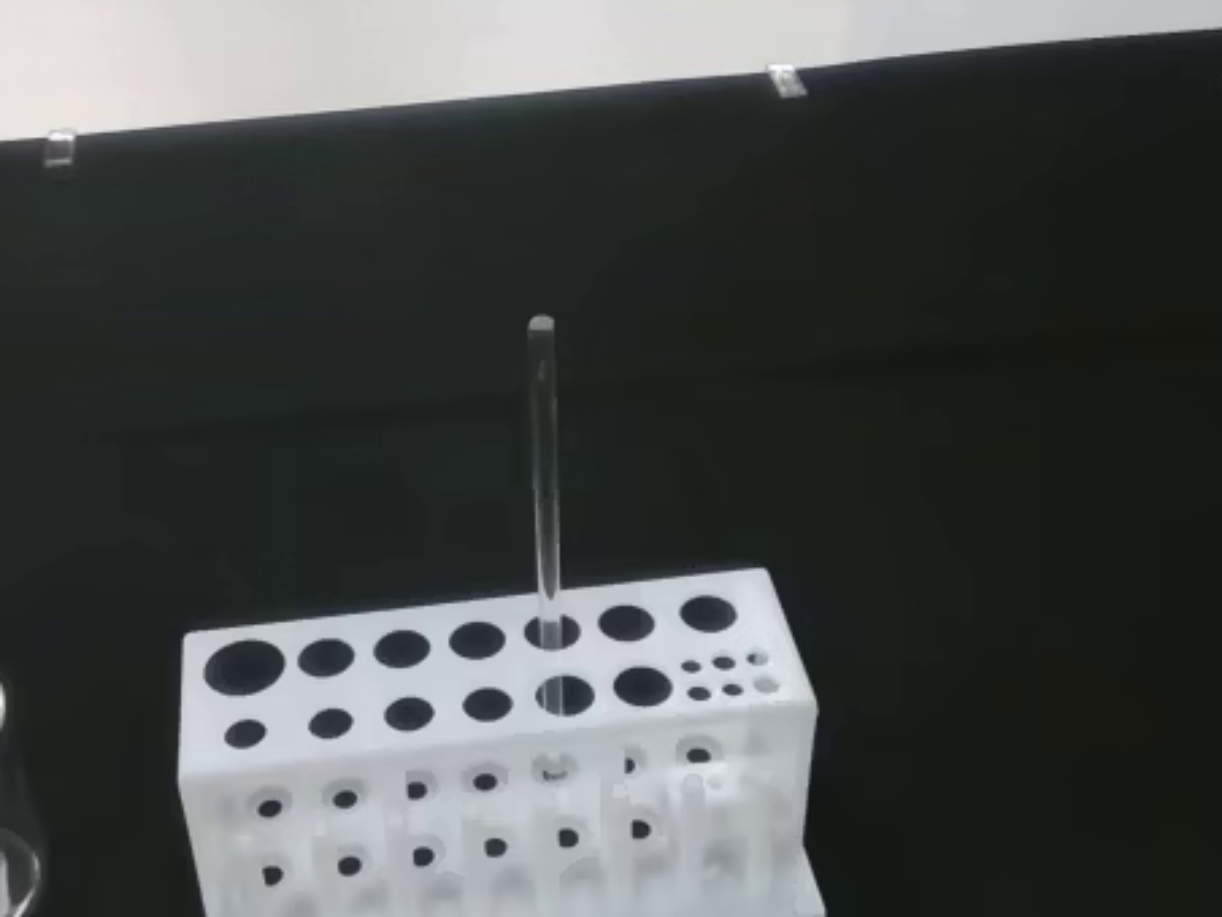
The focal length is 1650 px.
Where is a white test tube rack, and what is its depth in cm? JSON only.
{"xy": [496, 793], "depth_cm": 61.7}
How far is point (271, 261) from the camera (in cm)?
99.3
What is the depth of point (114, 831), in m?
0.667
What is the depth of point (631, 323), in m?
0.929
